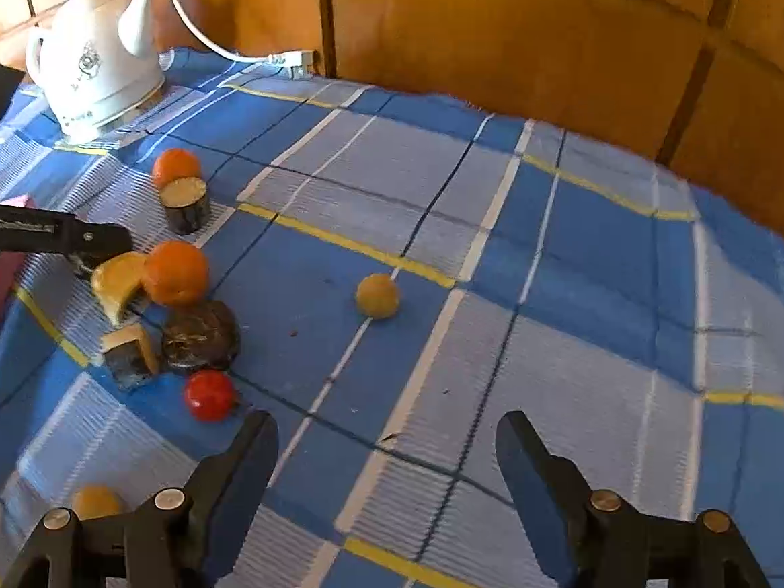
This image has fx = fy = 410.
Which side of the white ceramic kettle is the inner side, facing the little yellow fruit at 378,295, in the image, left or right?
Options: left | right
right
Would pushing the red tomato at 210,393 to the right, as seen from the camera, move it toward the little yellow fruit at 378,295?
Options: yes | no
yes
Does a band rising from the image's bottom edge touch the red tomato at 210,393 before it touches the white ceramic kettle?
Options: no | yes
yes
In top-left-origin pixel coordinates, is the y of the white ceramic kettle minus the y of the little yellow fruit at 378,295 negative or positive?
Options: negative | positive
negative
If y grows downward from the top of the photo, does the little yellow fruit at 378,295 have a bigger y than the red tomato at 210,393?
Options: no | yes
no
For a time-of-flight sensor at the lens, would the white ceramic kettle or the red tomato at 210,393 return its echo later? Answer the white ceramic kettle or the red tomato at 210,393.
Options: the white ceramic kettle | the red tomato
the white ceramic kettle
